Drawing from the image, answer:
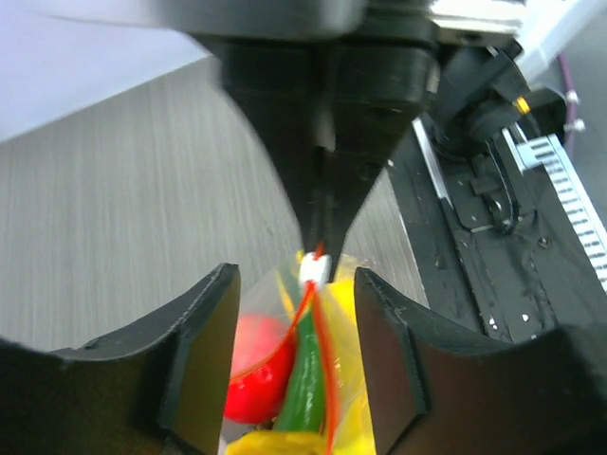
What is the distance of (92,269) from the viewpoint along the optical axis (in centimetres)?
49.4

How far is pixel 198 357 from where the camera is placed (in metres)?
0.085

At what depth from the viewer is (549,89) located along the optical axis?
390 mm

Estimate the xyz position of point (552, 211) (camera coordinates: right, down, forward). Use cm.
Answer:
(23.8, -1.7, 35.4)

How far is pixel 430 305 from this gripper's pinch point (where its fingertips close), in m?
0.262

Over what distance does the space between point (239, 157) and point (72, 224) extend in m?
0.266

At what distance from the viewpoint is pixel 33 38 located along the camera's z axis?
1.720 feet

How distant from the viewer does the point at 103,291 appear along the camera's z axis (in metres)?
0.479

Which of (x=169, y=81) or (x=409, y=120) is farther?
(x=169, y=81)

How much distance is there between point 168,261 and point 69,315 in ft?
0.516

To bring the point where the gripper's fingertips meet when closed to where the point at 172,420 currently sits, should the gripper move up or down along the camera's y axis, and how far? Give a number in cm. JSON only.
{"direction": "down", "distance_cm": 1.7}

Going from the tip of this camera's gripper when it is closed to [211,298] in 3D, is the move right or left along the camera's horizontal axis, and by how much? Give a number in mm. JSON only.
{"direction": "left", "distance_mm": 23}

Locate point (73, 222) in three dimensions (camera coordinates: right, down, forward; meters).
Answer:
(-0.330, -0.010, 0.528)

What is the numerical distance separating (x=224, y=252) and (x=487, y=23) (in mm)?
393

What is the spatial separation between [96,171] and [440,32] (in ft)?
1.865

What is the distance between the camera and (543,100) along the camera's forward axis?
1.277ft

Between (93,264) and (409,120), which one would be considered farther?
(93,264)

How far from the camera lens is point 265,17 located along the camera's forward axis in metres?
0.079

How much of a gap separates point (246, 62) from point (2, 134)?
0.791 metres

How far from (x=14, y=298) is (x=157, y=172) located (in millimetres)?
271

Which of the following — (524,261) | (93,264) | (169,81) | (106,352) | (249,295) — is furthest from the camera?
(169,81)

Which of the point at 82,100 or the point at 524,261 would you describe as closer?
the point at 524,261

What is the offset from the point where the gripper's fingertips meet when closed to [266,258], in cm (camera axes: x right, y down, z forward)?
(-3.9, 1.5, 27.8)

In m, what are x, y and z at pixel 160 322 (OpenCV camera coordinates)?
(-0.034, 0.022, 0.088)

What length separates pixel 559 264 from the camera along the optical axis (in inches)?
13.40

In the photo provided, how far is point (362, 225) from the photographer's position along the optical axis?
40.8 centimetres

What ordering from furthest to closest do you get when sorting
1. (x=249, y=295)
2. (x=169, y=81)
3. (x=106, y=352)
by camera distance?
(x=169, y=81)
(x=249, y=295)
(x=106, y=352)
